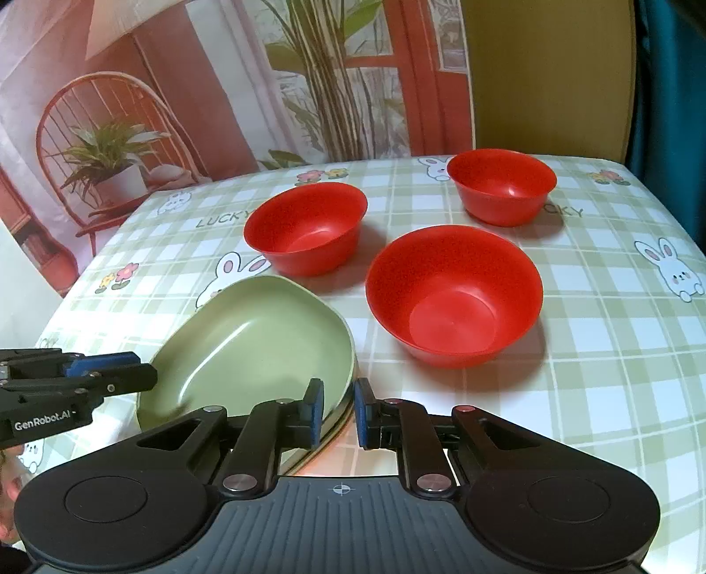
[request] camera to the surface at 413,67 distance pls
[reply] 38.4 cm.
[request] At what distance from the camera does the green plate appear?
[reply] 21.3 cm.
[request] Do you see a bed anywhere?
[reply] No.
